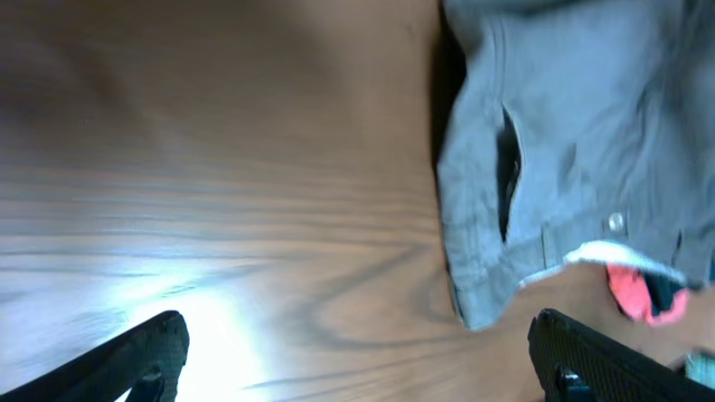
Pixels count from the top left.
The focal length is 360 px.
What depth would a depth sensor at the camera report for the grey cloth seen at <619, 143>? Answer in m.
0.380
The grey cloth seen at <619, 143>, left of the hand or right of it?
right
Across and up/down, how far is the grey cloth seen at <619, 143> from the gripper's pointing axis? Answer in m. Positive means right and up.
(0.274, -0.040)
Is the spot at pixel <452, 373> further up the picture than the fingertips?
no
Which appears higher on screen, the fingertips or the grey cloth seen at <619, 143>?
the grey cloth seen at <619, 143>
